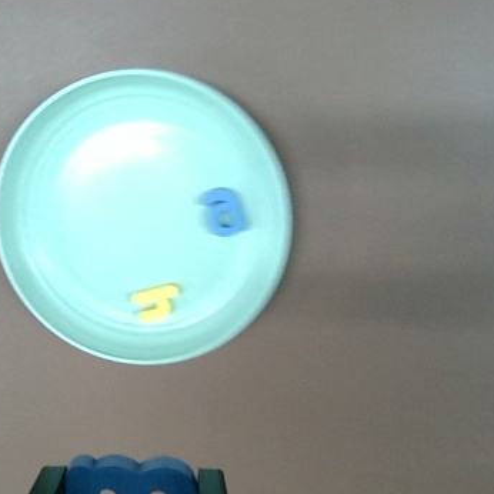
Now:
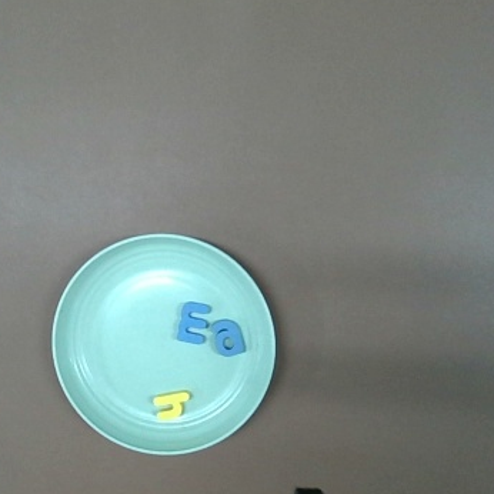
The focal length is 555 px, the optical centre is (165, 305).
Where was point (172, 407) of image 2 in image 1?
[156, 305]
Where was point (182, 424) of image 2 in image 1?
[170, 326]
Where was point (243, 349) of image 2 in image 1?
[245, 226]
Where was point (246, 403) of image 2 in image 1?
[251, 296]
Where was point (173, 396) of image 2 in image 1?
[158, 291]
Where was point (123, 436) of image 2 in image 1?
[97, 343]
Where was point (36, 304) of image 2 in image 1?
out of view
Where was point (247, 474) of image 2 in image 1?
[252, 382]
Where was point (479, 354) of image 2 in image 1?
out of view
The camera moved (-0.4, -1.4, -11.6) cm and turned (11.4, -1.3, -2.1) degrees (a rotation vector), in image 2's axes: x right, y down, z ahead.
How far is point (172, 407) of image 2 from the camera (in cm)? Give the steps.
Same point in image 1: (156, 305)
Lens distortion: small
Corrected for the turn = (156, 305) rotated by (-11.4, 1.3, 2.1) degrees = (167, 417)
Parallax in y = 417 − 407 = 10 px
Pixels from centre = 417 − 305 = 112 px
Depth = (focal length × move down − pixels from centre × move ahead) / parallax = (555 × (-1.4) − 112 × (-11.6)) / 10 = (-777 − (-1299.2)) / 10 = 522.2 / 10 = 52.2 cm
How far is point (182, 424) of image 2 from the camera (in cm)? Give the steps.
Same point in image 1: (170, 326)
Lens distortion: small
Corrected for the turn = (170, 326) rotated by (-11.4, 1.3, 2.1) degrees = (180, 439)
Parallax in y = 439 − 424 = 15 px
Pixels from centre = 439 − 305 = 134 px
Depth = (focal length × move down − pixels from centre × move ahead) / parallax = (555 × (-1.4) − 134 × (-11.6)) / 15 = (-777 − (-1554.4)) / 15 = 777.4 / 15 = 51.8 cm
